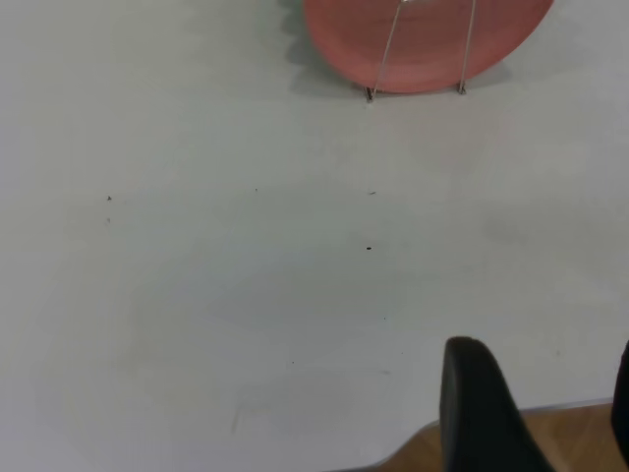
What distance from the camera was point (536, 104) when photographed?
540 mm

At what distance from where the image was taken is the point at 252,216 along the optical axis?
1.577 feet

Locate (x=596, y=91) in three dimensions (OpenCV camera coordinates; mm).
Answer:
(247, -136, 548)

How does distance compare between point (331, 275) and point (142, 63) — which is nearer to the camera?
point (331, 275)

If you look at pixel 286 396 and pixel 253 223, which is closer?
pixel 286 396

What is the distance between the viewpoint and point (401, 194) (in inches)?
19.43

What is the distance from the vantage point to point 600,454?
40.5 cm

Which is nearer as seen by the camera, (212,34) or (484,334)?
(484,334)

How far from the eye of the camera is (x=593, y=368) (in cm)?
42.9

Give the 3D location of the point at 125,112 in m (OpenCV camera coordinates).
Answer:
(-0.170, -0.114, 0.526)

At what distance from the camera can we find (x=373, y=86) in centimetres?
52.4

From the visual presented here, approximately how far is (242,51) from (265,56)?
0.023 metres

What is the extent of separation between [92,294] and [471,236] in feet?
0.956

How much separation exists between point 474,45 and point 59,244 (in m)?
0.375

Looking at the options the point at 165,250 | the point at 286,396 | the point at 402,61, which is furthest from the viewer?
the point at 402,61

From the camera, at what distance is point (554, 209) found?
489 mm

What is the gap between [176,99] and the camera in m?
0.534

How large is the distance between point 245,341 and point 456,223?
19.1 centimetres

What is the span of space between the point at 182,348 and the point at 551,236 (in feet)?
0.969

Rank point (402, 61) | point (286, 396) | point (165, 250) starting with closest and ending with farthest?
1. point (286, 396)
2. point (165, 250)
3. point (402, 61)

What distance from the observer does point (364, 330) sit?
0.438m

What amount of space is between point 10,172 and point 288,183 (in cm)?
22.6

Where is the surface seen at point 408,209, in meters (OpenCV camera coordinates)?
(0.070, -0.027, 0.486)
